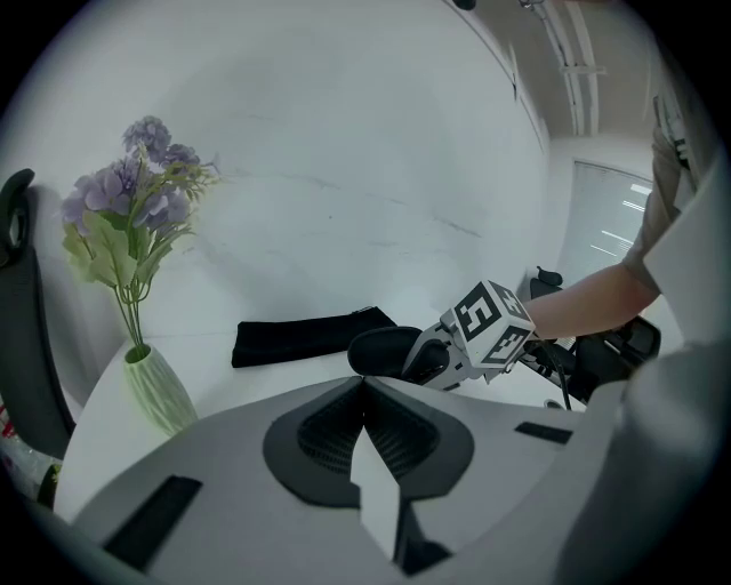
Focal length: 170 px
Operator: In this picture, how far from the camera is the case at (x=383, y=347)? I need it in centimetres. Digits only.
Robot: 29.8
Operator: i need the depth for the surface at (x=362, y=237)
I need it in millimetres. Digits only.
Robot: 386
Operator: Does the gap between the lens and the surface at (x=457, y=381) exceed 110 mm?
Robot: Yes
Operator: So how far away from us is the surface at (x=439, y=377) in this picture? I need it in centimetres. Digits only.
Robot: 21.6
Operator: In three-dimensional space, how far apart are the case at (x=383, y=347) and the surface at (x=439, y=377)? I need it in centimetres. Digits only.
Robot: 11.0
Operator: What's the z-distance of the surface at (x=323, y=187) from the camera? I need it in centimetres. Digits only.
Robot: 30.1
